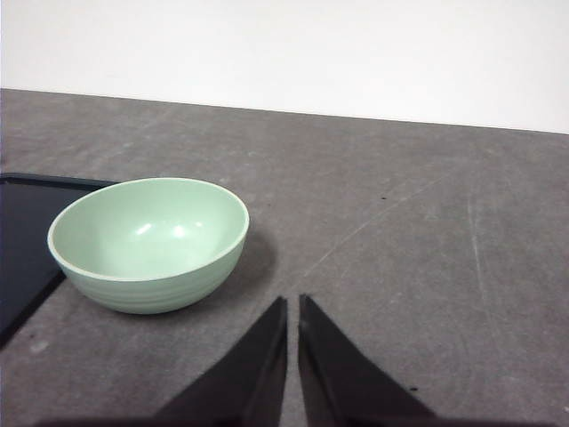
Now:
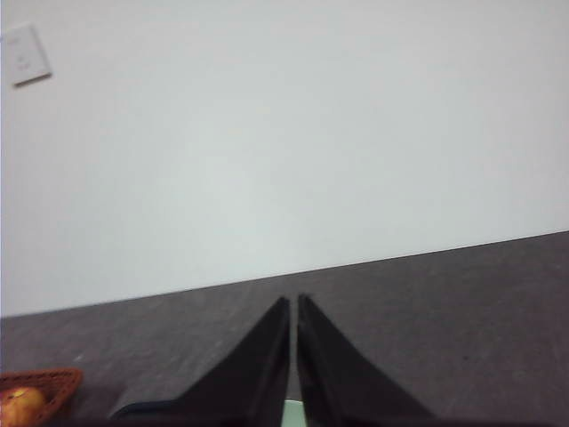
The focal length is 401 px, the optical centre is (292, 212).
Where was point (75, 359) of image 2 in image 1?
out of view
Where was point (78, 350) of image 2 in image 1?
out of view
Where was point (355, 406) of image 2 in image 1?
on the gripper
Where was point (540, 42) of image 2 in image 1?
out of view
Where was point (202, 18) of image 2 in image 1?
out of view
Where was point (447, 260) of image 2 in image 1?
[388, 127]
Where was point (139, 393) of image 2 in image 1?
[21, 168]
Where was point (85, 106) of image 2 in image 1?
out of view
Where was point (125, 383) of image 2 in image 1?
[7, 157]
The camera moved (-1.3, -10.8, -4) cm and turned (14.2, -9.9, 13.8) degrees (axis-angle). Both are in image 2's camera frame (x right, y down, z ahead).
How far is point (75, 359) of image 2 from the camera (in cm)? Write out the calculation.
Same point in image 1: out of view, so can't triangulate
Depth ≈ 67.1 cm
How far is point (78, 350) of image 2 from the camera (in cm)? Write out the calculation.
Same point in image 1: out of view, so can't triangulate
Depth ≈ 70.3 cm
